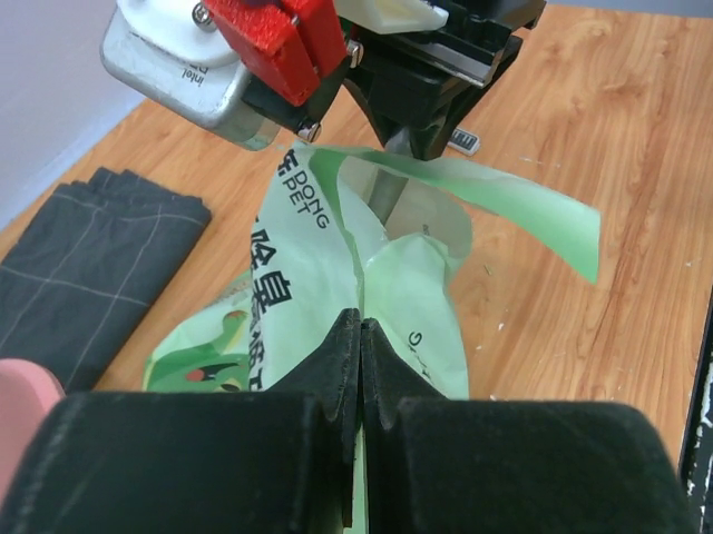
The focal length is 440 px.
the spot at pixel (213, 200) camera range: 0.486 metres
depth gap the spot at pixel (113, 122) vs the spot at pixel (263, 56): 0.530 metres
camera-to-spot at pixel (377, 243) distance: 0.201 metres
